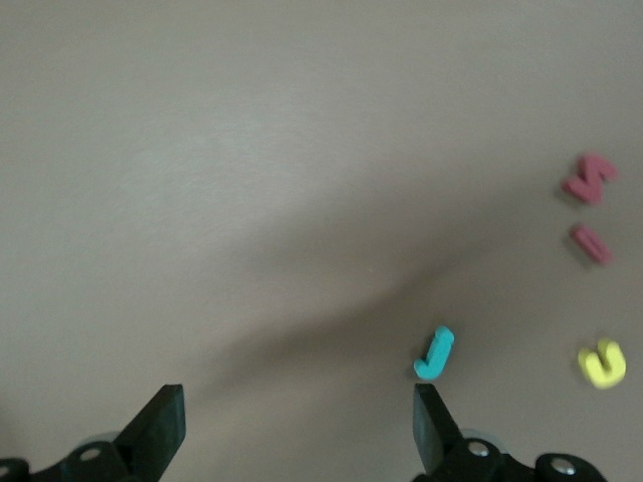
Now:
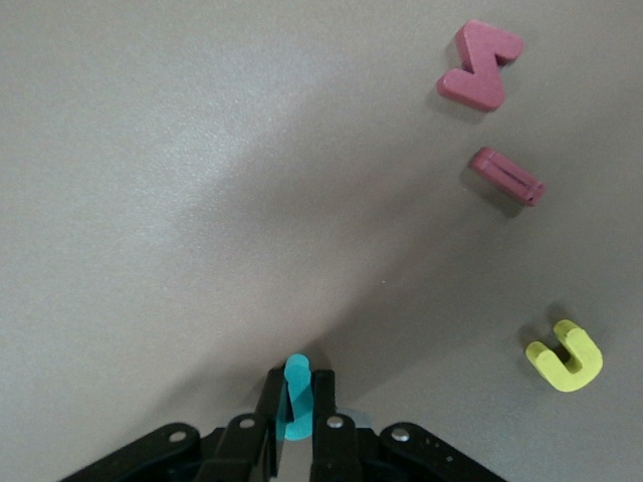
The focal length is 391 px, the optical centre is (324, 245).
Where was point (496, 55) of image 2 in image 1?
[601, 174]
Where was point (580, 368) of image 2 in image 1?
[610, 369]
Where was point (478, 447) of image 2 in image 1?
[536, 412]
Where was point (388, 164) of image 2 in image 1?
[522, 222]
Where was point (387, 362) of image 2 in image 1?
[492, 344]
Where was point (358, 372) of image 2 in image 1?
[473, 347]
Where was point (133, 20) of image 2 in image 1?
[397, 109]
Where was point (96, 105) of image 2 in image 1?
[362, 153]
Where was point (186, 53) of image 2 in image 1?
[423, 134]
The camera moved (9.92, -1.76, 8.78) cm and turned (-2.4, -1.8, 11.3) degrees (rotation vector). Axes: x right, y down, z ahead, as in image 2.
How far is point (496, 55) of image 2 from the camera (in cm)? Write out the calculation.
Same point in image 1: (601, 174)
Lens distortion: small
Corrected for the turn = (601, 174) rotated by (2.4, 1.8, -11.3) degrees = (601, 99)
Shift in x = 601 − 496 = 105 px
Pixels from centre = 601 − 324 = 277 px
Depth = (focal length × move right − pixels from centre × move ahead) / shift = (391 × 9.92 − 277 × 8.78) / 105 = (3878.72 − 2432.06) / 105 = 1446.66 / 105 = 13.8 cm
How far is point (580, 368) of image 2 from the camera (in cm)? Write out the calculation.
Same point in image 1: (610, 369)
Lens distortion: small
Corrected for the turn = (610, 369) rotated by (2.4, 1.8, -11.3) degrees = (644, 294)
Shift in y = 294 − 368 = -74 px
Pixels from centre = 294 − 245 = 49 px
Depth = (focal length × move down − pixels from centre × move ahead) / shift = (391 × (-1.76) − 49 × 8.78) / (-74) = (-688.16 − 430.22) / (-74) = -1118.38 / (-74) = 15.1 cm
